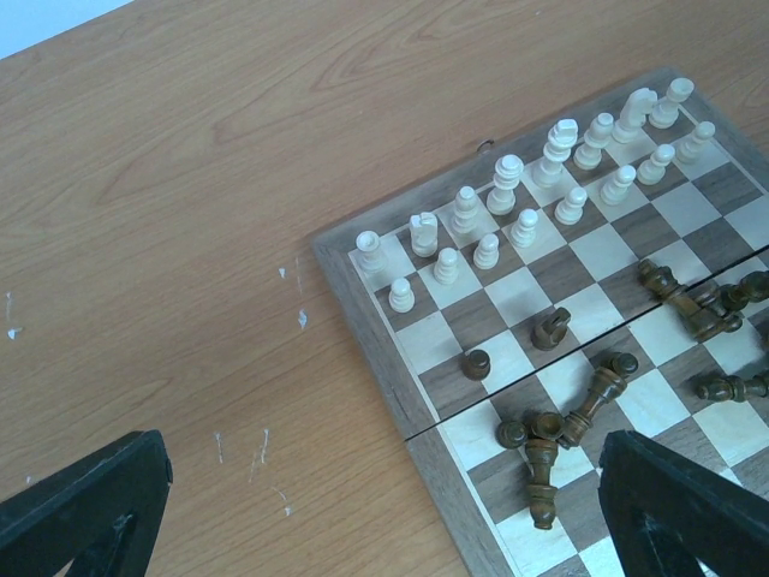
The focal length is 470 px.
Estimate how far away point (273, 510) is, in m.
0.283
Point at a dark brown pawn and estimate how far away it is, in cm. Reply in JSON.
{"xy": [476, 366], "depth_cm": 25.8}
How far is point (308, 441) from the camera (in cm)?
29.5
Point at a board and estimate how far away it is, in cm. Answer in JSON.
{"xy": [698, 222], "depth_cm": 29.0}
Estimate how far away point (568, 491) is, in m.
0.247
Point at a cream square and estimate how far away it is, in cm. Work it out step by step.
Position in the image: (428, 341)
Opposite edges: (405, 354), (451, 330)
Size in pixels = √((451 - 405)² + (354 - 330)²) = 52 px
True size ≈ 3.1 cm
Depth = focal length × true size / size in pixels = 470 × 3.1 / 52 = 28.0 cm
